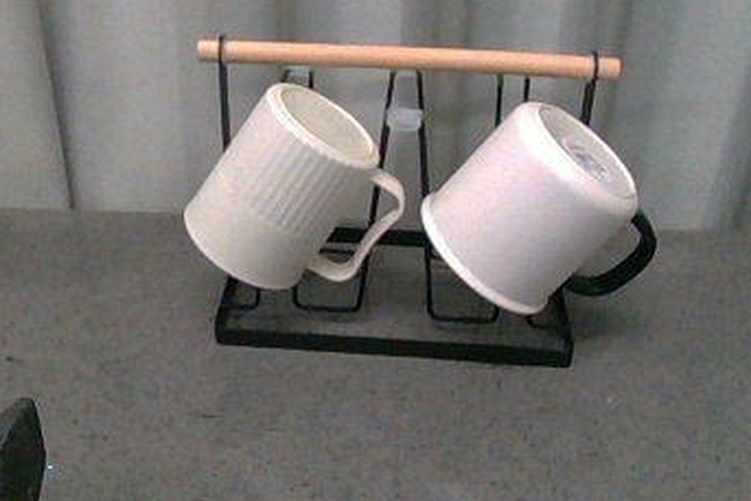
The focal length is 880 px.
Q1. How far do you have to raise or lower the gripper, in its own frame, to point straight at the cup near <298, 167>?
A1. 13.9 centimetres down

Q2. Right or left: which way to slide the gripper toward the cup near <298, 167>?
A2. left

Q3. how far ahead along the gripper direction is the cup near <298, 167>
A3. 35.0 centimetres

